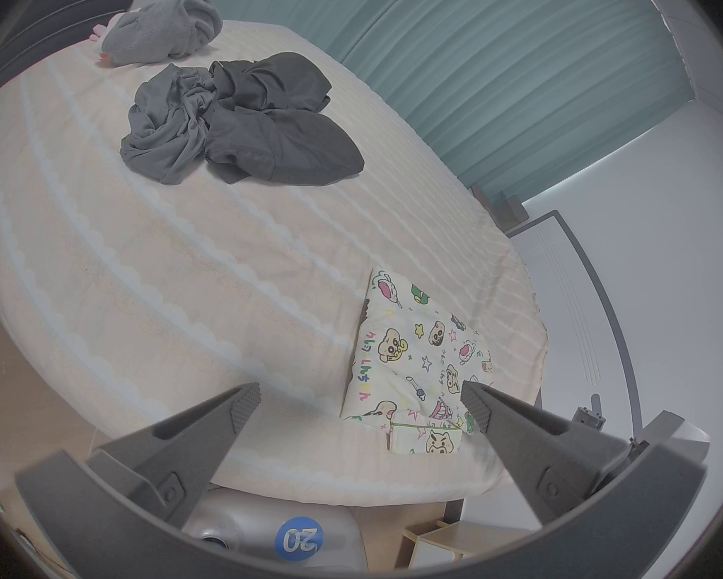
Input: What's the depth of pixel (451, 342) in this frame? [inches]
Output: 14.3
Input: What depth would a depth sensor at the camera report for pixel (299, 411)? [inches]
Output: 7.8
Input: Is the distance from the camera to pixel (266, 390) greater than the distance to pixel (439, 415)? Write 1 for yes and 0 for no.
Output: 0
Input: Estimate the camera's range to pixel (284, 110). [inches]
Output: 10.1
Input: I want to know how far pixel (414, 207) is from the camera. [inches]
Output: 21.5
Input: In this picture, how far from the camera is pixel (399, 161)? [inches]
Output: 24.7
